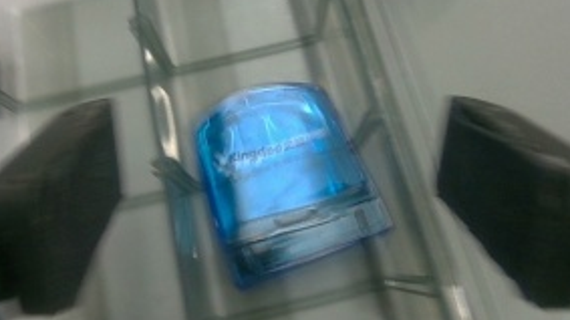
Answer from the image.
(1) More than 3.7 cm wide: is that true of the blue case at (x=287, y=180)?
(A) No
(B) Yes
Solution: (B)
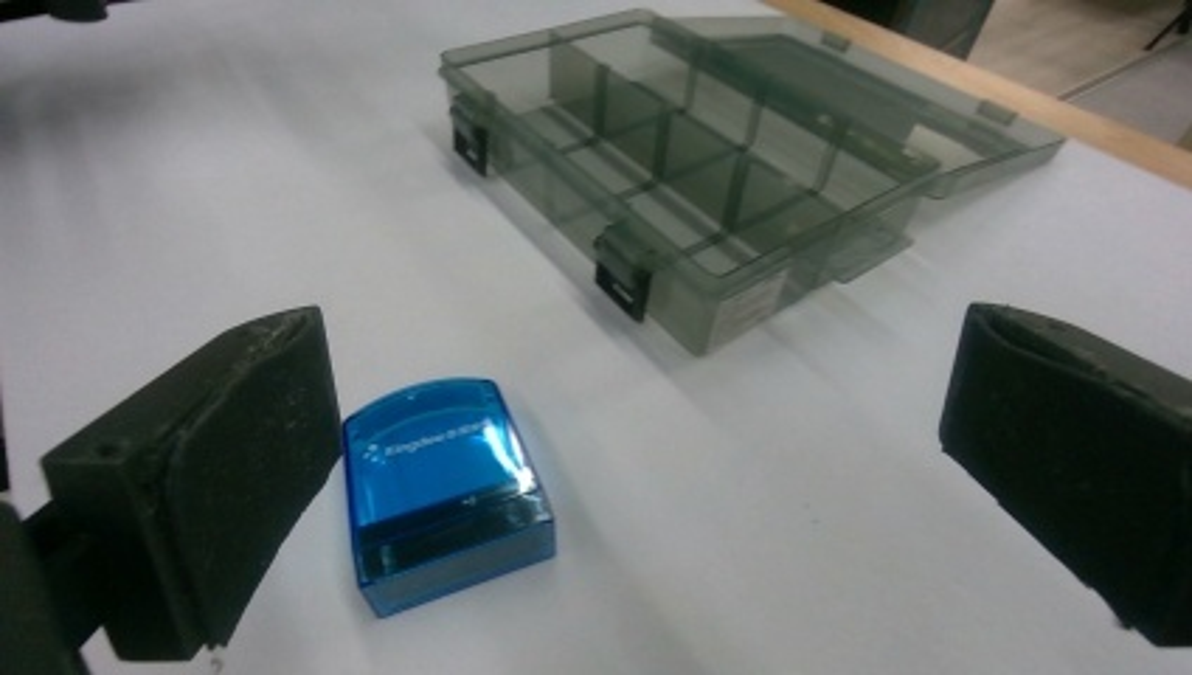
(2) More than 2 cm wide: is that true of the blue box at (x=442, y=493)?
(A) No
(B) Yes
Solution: (B)
